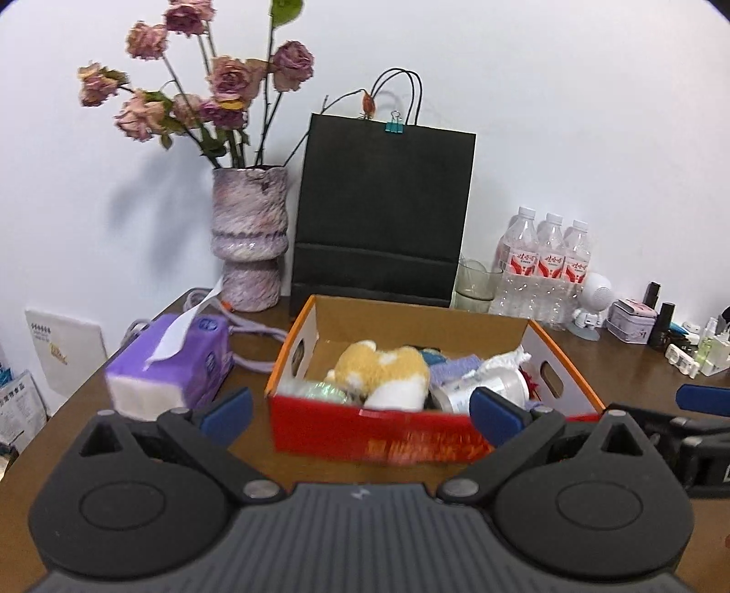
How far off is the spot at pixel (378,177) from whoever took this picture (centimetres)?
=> It's about 48.1 centimetres away.
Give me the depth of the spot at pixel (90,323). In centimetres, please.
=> The camera is 72.3 centimetres from the spot at pixel (90,323).
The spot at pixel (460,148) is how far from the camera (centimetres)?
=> Around 44.6 centimetres.
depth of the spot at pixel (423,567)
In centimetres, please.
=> Around 3.9 centimetres.
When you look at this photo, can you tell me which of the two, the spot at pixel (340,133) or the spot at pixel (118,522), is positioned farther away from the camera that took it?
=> The spot at pixel (340,133) is further away.
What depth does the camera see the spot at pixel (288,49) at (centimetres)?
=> That's 34.5 centimetres.
